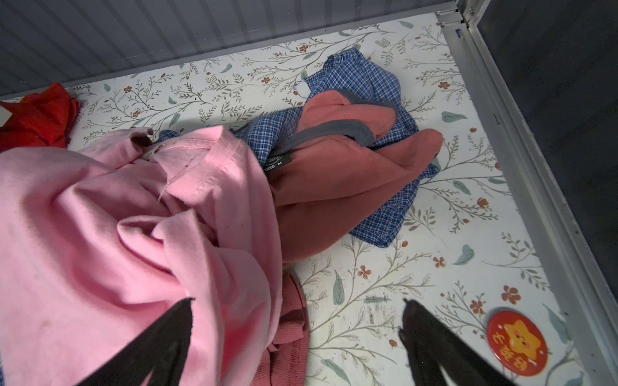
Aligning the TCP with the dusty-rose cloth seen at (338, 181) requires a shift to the right.
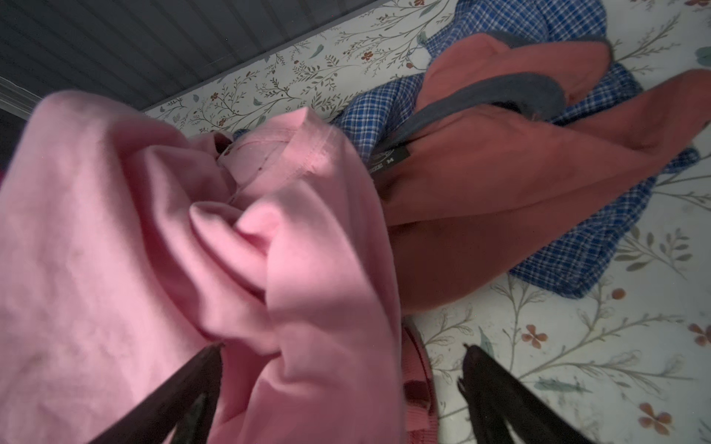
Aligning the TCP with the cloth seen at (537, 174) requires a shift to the right.
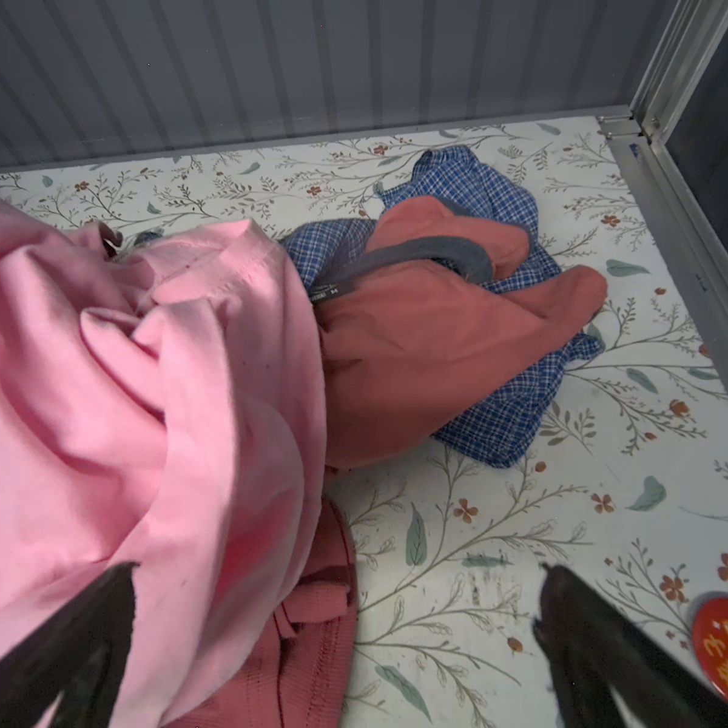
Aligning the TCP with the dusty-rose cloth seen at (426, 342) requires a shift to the right.
